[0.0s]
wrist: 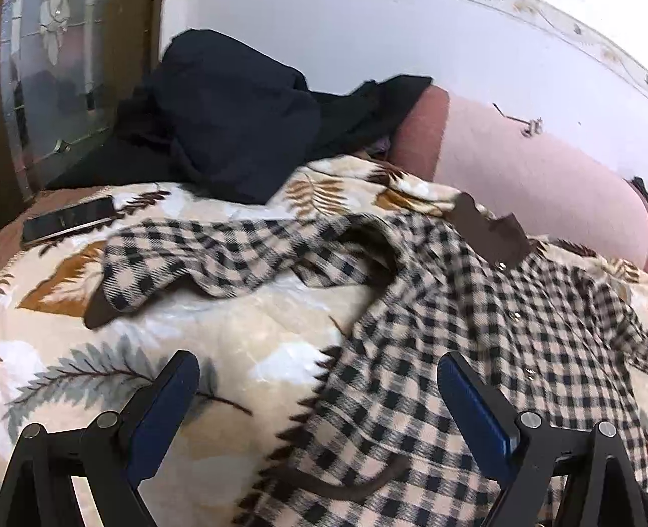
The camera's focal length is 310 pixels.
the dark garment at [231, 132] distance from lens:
0.399 m.
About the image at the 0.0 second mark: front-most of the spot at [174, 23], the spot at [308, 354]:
The spot at [308, 354].
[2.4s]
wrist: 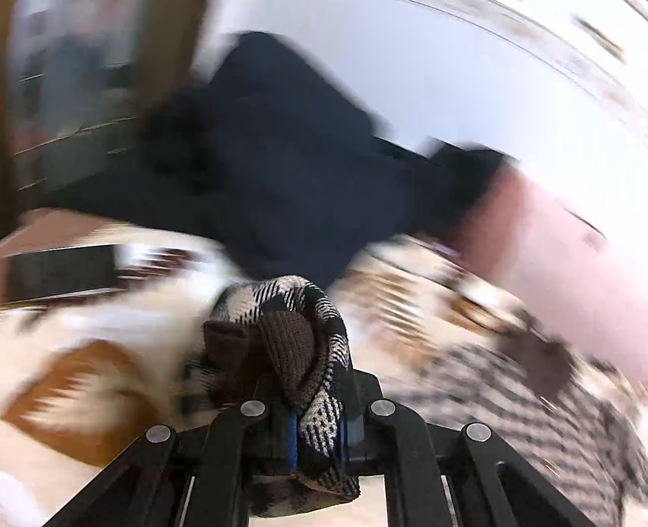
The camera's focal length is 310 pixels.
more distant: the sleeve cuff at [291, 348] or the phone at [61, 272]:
The phone.
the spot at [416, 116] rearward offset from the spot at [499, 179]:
0.161 m.
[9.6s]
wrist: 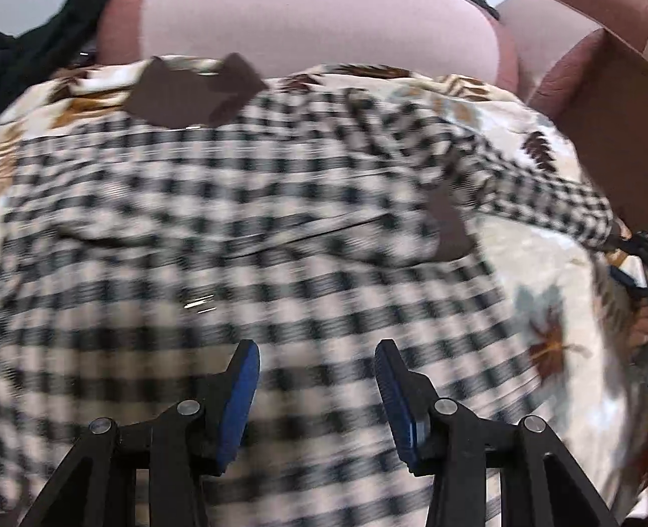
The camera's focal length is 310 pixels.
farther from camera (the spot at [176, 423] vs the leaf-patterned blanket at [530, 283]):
The leaf-patterned blanket at [530, 283].
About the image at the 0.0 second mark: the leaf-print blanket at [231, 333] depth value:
0.239 m.
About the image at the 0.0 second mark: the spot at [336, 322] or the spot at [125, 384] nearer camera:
The spot at [125, 384].
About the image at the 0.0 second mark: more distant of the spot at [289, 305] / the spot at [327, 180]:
The spot at [327, 180].
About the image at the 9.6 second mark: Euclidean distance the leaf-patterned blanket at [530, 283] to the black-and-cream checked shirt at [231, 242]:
0.272 m.
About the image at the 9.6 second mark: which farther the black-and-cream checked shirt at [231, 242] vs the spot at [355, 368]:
The black-and-cream checked shirt at [231, 242].
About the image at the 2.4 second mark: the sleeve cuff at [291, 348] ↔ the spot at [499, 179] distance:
0.575 m.
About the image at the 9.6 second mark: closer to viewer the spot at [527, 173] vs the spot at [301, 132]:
The spot at [301, 132].
